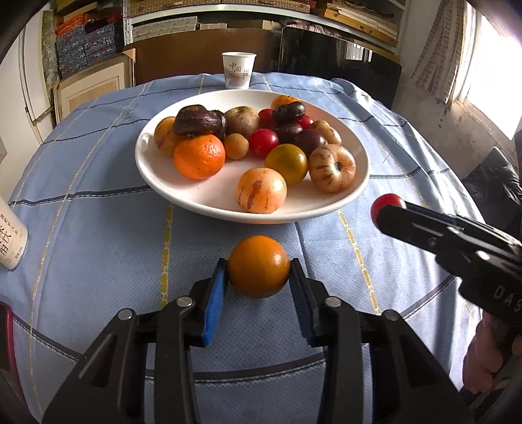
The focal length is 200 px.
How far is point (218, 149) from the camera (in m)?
0.165
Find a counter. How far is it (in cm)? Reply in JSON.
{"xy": [98, 228], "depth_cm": 14.7}
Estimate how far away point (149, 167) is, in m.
0.159
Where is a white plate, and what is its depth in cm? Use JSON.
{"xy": [357, 182], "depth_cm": 16.8}
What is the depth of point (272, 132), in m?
0.199
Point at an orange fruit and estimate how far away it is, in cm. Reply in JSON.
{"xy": [258, 266], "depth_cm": 10.7}
